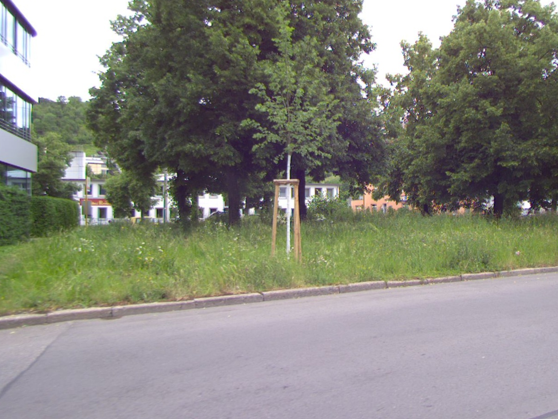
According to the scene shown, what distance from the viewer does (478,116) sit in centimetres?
2213

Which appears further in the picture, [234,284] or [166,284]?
[234,284]

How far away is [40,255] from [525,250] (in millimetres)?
10573

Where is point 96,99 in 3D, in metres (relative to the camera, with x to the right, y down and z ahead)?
(-10.04, -5.90, 26.49)

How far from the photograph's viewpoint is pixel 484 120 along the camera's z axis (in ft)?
72.3

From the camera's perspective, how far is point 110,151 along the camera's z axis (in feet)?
95.5

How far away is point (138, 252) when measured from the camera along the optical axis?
9.72 metres

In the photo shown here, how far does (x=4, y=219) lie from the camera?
45.7 feet

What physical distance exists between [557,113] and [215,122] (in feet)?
66.6

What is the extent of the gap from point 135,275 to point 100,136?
24.4m

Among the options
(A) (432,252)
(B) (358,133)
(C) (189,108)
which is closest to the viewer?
(A) (432,252)

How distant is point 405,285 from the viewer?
8.06 metres

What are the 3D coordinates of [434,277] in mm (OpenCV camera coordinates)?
(3123, 1313, 8814)

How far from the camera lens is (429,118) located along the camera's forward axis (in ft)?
89.1

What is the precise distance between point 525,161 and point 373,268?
675 inches

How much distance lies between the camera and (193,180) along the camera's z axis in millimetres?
27925

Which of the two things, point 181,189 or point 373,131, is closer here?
point 373,131

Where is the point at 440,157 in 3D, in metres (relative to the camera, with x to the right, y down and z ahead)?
(9.55, -2.93, 25.89)

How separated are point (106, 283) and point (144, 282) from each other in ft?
1.74

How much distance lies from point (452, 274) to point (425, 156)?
63.7ft

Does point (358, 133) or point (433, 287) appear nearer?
point (433, 287)

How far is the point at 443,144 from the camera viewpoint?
89.1 ft

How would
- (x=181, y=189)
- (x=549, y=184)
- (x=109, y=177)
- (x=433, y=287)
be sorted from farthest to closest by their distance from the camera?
1. (x=109, y=177)
2. (x=181, y=189)
3. (x=549, y=184)
4. (x=433, y=287)
